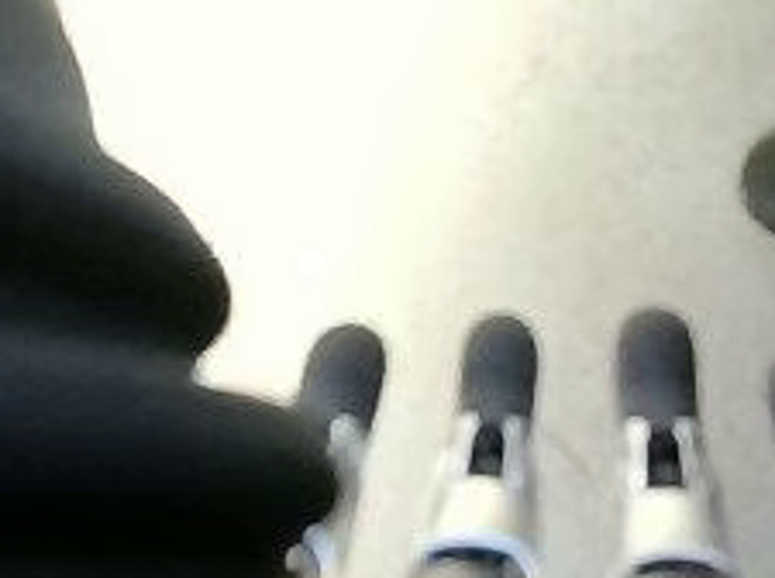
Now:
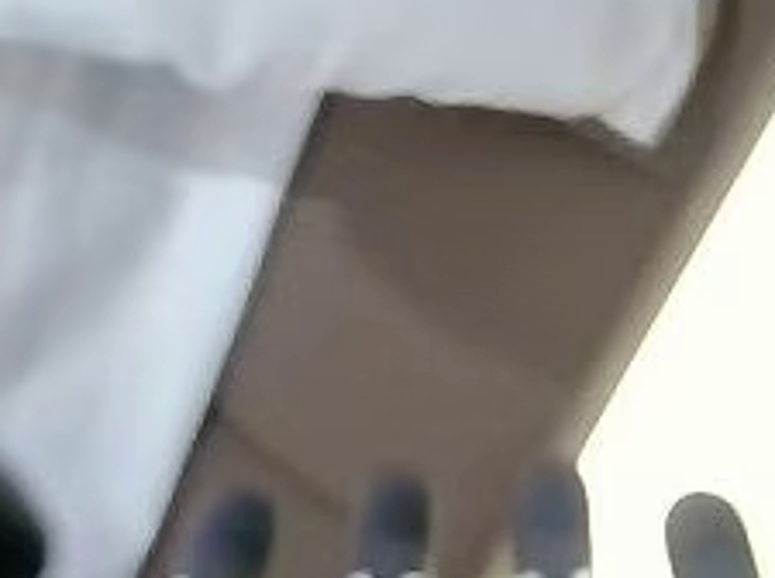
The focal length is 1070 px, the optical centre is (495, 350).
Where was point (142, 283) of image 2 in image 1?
out of view
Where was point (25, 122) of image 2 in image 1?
out of view
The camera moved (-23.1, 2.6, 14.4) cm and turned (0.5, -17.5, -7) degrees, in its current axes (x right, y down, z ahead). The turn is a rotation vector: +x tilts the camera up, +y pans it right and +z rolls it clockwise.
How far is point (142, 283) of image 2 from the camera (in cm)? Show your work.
Same point in image 1: out of view, so can't triangulate
Depth ≈ 45.7 cm
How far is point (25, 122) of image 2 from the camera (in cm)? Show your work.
Same point in image 1: out of view, so can't triangulate
Depth ≈ 40.6 cm
